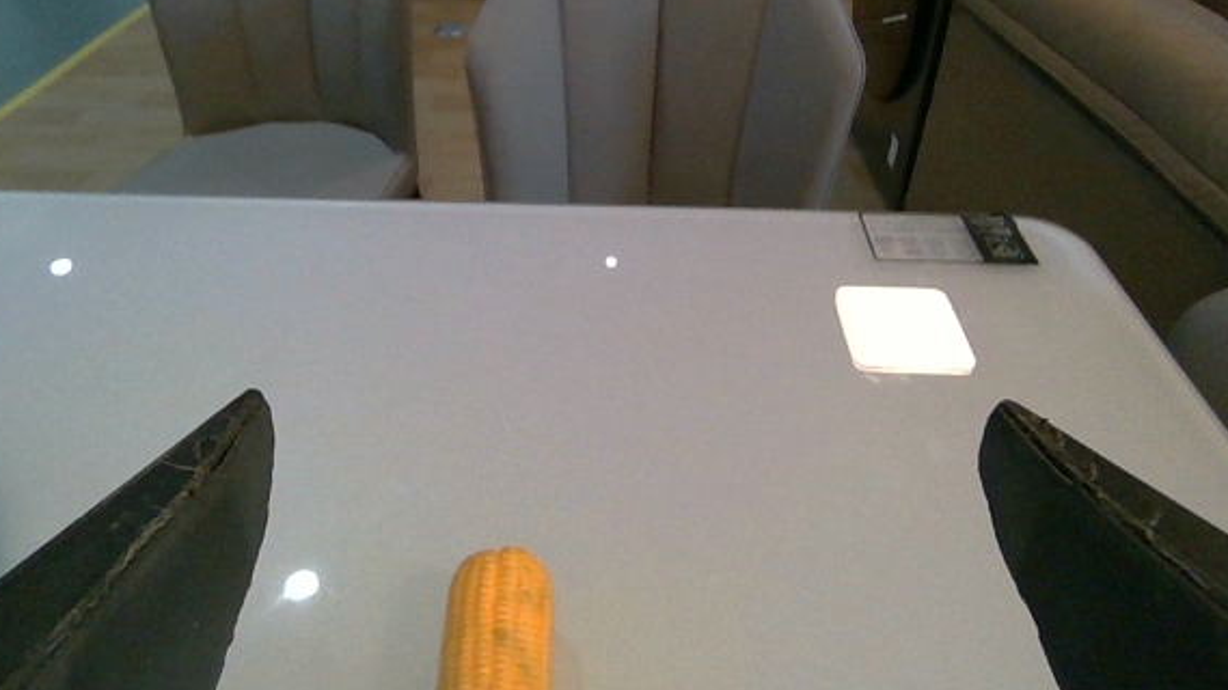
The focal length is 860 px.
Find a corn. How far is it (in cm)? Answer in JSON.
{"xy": [495, 656], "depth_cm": 37.0}
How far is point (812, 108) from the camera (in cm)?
104.1
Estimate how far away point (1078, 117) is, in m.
1.25
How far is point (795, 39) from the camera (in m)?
1.03
